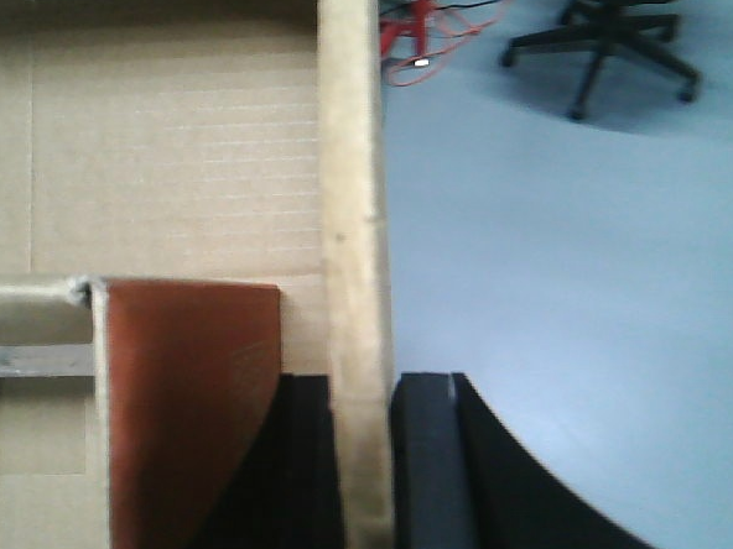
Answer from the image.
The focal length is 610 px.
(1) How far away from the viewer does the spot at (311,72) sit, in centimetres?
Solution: about 28 centimetres
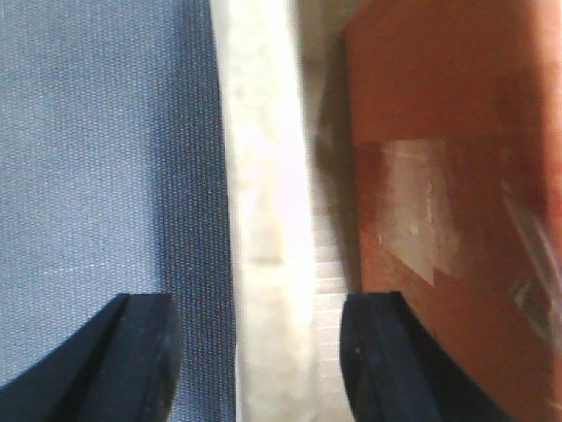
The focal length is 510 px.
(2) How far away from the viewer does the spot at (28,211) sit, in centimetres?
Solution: about 25 centimetres
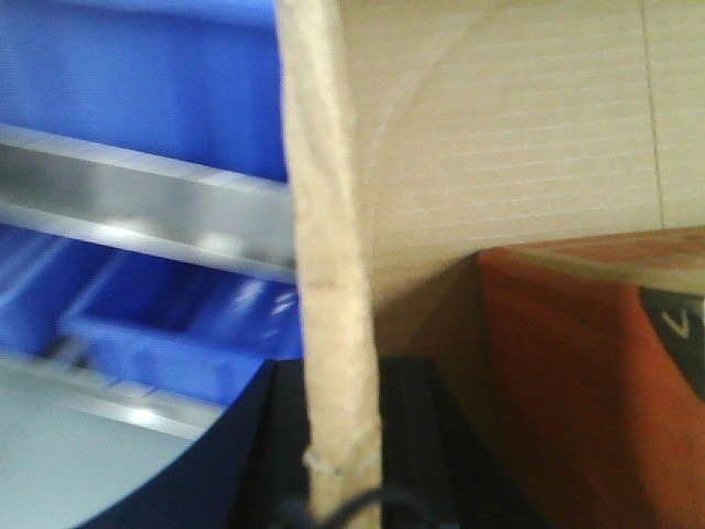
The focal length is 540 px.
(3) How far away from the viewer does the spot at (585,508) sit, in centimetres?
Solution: about 16 centimetres
